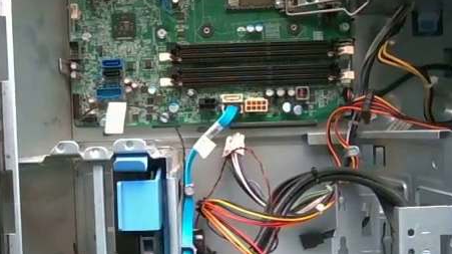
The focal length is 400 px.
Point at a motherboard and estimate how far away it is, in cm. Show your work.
Pixel: (203, 7)
Edge pixels: (68, 12), (347, 12)
Size in pixels = 347 - 68 = 279 px
Actual size ~ 24.1 cm
Distance from the camera = focal length * actual size / size in pixels = 400 * 24.1 / 279 = 34.6 cm
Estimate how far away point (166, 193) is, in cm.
21.8
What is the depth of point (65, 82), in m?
0.342
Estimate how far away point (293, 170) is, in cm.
35.9
